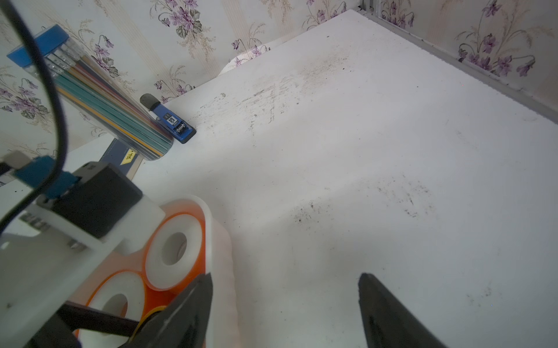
Q1. what's the side-to-side gap from the fingers to the orange-rimmed roll seen at (175, 249)
[A] 11.4 centimetres to the left
[B] 11.4 centimetres to the right
A1. A

